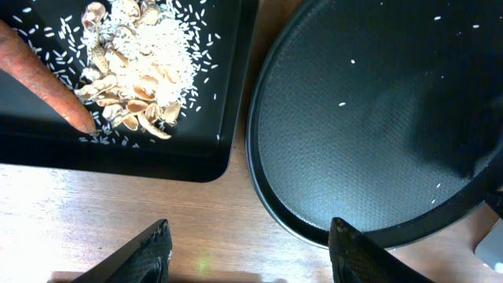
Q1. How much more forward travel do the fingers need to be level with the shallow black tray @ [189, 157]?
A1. 17.0cm

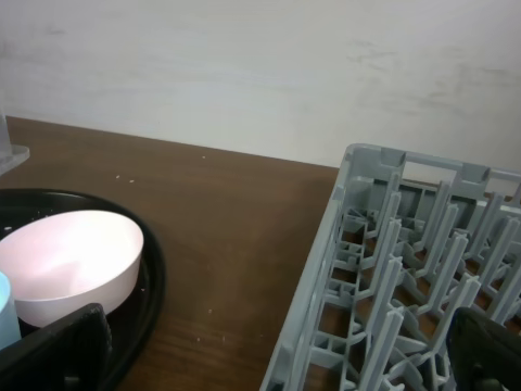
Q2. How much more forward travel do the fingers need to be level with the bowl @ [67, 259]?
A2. 20.4cm

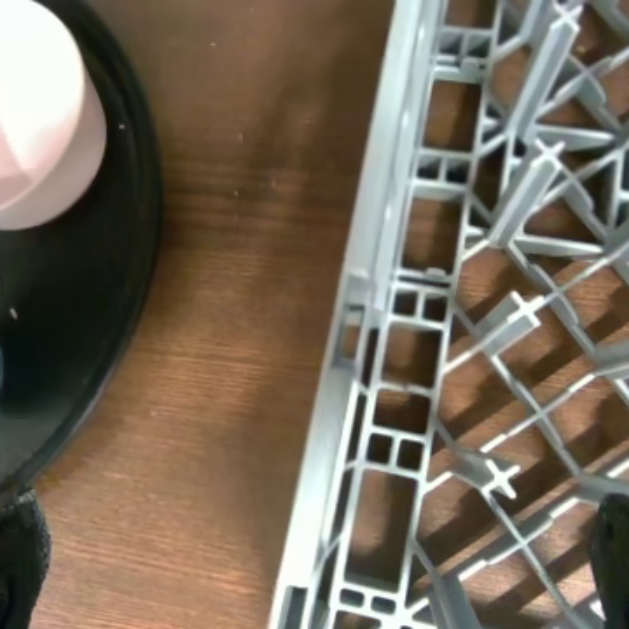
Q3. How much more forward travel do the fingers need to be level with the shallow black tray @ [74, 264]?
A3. 20.6cm

